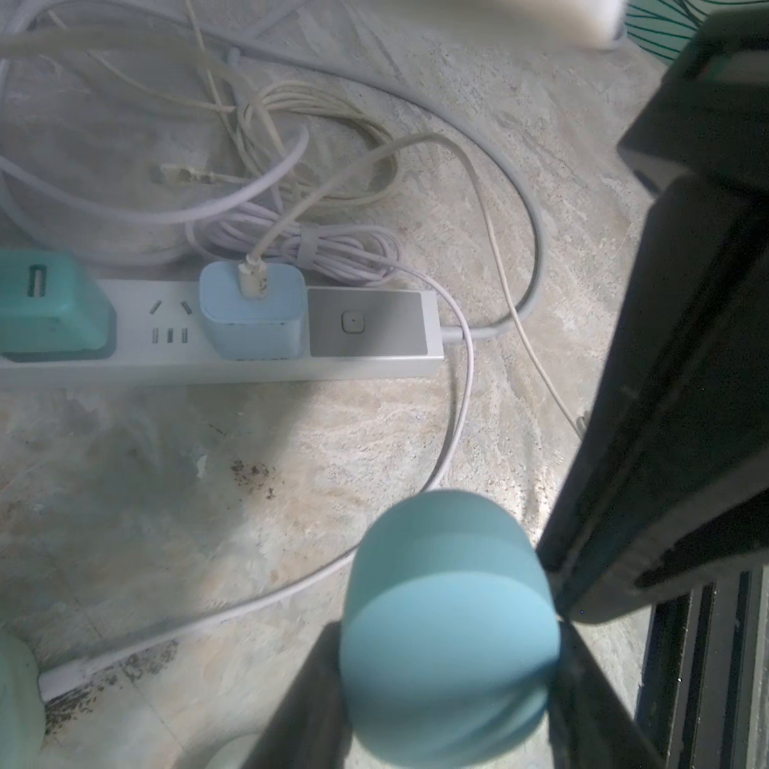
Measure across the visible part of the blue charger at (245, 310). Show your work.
Real span: about 4.5 cm
Edges: (200, 309), (307, 313)
Span in pixels = sqrt((307 - 200)^2 + (313 - 309)^2) = 107 px
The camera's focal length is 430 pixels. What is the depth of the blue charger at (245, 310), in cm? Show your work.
Depth = focal length * real span / span in pixels = 430 * 4.5 / 107 = 18.1 cm
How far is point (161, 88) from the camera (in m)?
0.28
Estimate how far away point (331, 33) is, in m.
0.33
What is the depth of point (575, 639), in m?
0.09
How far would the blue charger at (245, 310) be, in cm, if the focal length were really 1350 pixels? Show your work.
Depth = focal length * real span / span in pixels = 1350 * 4.5 / 107 = 56.8 cm
